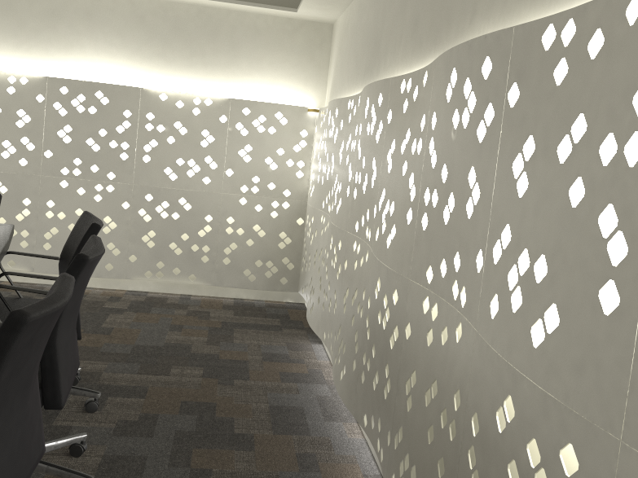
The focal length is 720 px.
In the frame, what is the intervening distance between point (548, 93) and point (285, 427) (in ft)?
6.50

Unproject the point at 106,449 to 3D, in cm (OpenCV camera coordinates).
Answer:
(-74, 73, 256)

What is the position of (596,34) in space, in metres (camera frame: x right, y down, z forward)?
(0.46, -0.34, 1.18)

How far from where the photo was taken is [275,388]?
3367mm

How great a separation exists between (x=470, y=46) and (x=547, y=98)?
17.1 inches

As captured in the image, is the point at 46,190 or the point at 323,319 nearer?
the point at 323,319

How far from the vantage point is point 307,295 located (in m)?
4.70

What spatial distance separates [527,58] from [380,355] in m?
1.28

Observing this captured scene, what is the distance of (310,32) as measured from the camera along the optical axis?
200 inches

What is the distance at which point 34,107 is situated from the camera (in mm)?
4792

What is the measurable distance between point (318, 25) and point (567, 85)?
159 inches

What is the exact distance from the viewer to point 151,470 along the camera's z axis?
2.44 meters

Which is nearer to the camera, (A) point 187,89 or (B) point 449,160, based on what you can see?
(B) point 449,160

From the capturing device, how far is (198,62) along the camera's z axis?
5.01m

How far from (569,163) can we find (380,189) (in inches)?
58.1

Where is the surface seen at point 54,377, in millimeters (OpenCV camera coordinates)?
(-736, 385, 2049)

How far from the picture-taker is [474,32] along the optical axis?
1.96 metres

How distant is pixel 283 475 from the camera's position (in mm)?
2487

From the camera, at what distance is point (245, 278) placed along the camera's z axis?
16.7 ft

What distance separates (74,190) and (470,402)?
394 centimetres

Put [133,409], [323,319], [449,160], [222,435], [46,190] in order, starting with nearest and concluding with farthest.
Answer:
[449,160]
[222,435]
[133,409]
[323,319]
[46,190]

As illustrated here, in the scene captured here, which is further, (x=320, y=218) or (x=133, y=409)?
(x=320, y=218)

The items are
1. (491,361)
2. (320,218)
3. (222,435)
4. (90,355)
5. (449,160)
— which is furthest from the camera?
(320,218)
